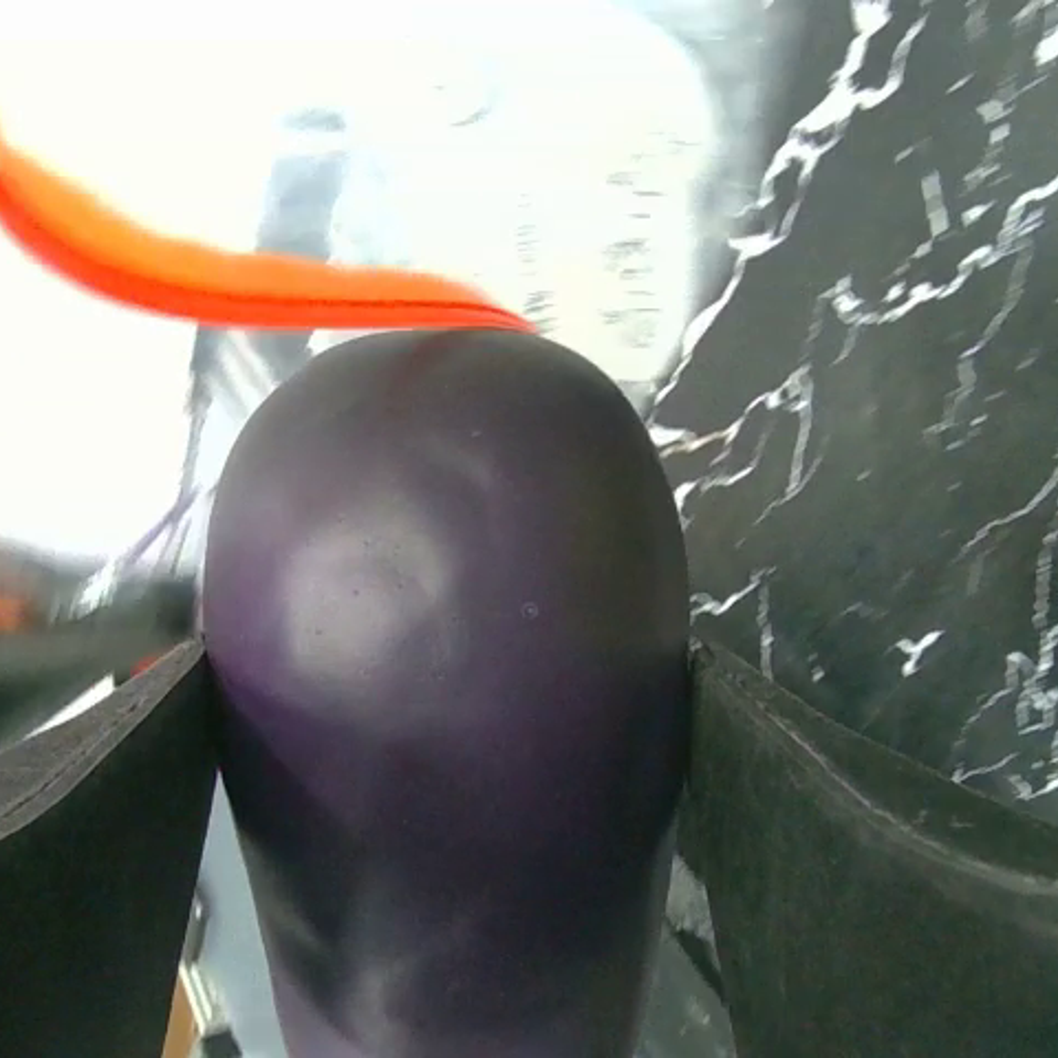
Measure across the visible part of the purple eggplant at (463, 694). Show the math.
True size ≈ 6.3 cm
Edges: (223, 694), (686, 694)
Apparent size = 686 − 223 = 463 px
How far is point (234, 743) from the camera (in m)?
0.132
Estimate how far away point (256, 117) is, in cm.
62.5
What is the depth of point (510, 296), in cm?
42.4
